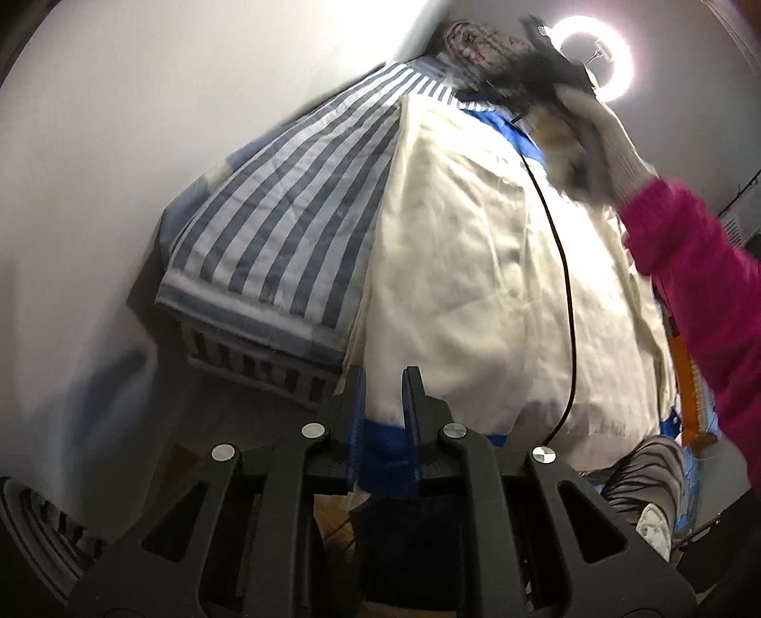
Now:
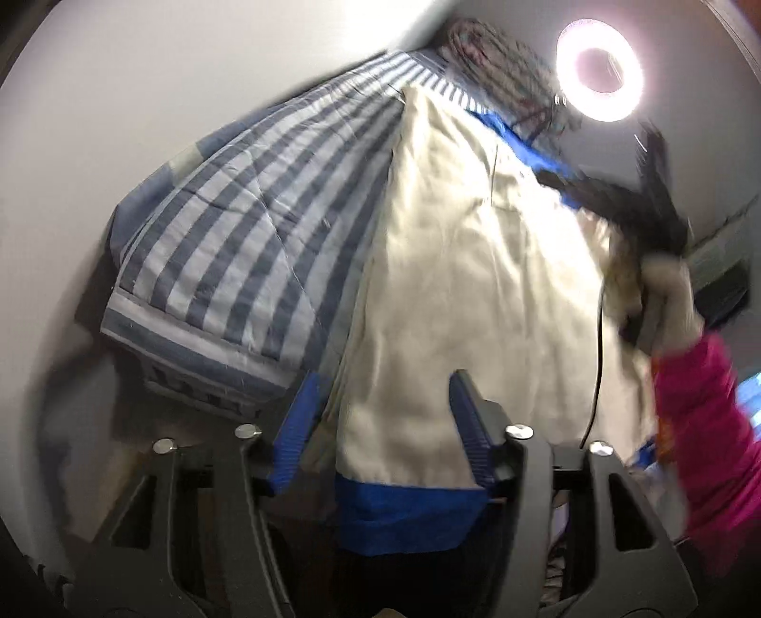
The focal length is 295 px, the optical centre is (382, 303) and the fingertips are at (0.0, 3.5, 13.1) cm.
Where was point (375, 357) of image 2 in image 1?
[383, 314]
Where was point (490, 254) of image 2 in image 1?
[485, 230]
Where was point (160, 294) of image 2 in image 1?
[207, 270]
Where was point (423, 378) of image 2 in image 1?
[428, 332]
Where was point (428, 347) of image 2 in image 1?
[430, 307]
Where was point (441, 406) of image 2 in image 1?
[445, 357]
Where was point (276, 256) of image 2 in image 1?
[300, 240]
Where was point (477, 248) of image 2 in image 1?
[471, 225]
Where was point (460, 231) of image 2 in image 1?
[454, 212]
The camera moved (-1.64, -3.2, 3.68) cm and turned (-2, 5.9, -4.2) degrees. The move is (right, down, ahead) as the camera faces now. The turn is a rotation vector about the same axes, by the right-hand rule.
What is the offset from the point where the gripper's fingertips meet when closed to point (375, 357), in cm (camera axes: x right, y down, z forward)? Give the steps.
In image 1: (383, 314)
Lens distortion: small
Corrected for the turn = (383, 314) rotated by (2, -5.9, 4.2) degrees = (352, 303)
Parallax in y = 303 - 357 = -54 px
Pixels from centre = 303 - 303 = 0 px
Depth = (focal length × move down - pixels from centre × move ahead) / parallax = (295 × (-3.2) - 0 × 3.68) / (-54) = (-944 - 0) / (-54) = -944 / (-54) = 17.5 cm
Right of the camera = (x - centre x) × depth / focal length = (375 - 382) × 17.5 / 295 = -0.4 cm
Down from the camera = (y - centre y) × depth / focal length = (357 - 303) × 17.5 / 295 = 3.2 cm
Offset = (right, down, depth) - fingertips = (-0.4, 3.2, 17.5) - (0.0, 3.5, 13.1) = (-0.4, -0.3, 4.4) cm
If I closed now, would that point be between the fingertips? no
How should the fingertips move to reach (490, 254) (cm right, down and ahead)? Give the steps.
In image 1: (485, 230)
Lens distortion: too large to triangulate
Depth ≈ 26.9 cm
Right of the camera ≈ 10.5 cm
Down from the camera ≈ -4.7 cm
Offset = (right, down, depth) - fingertips = (10.5, -4.7, 26.9) - (0.0, 3.5, 13.1) = (10.5, -8.2, 13.8) cm
If I closed now, would that point be between the fingertips? no
